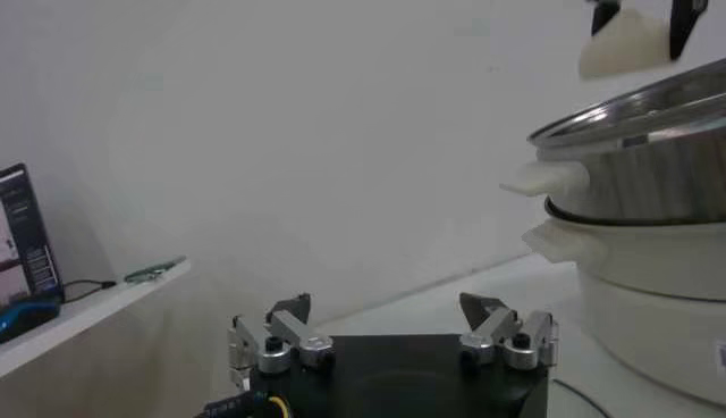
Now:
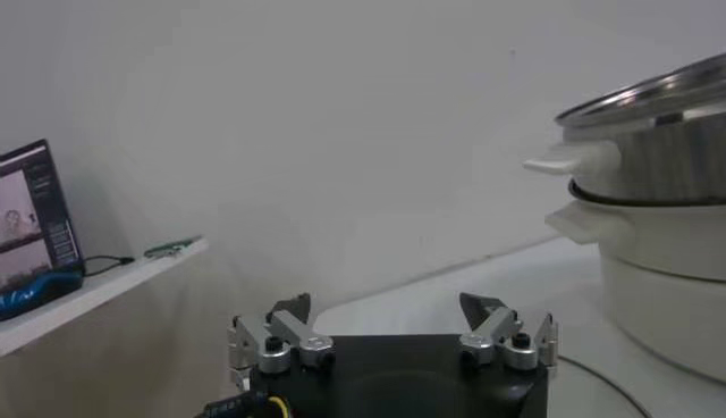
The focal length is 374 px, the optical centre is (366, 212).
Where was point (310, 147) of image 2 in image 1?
[293, 165]
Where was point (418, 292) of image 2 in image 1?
[404, 308]
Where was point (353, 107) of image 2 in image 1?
[335, 125]
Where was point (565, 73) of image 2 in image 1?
[541, 88]
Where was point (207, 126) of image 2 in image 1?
[189, 147]
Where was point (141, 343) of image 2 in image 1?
[124, 368]
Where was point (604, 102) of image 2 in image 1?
[574, 120]
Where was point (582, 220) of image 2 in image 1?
[557, 238]
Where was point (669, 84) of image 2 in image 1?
[635, 102]
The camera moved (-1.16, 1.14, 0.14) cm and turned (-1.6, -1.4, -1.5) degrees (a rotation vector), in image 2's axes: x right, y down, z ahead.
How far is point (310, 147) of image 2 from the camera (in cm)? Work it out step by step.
Same point in image 1: (293, 165)
Lens distortion: small
Without the rotation = (293, 165) rotated by (1.6, 1.4, 1.5) degrees = (304, 153)
Shift in x = 304 - 310 = -6 px, too small to triangulate
Depth ≈ 66.9 cm
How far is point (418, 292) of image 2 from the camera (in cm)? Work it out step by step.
Same point in image 1: (404, 308)
Lens distortion: small
Without the rotation = (404, 308) rotated by (1.6, 1.4, 1.5) degrees = (411, 298)
Shift in x = 411 - 418 = -7 px, too small to triangulate
Depth ≈ 63.0 cm
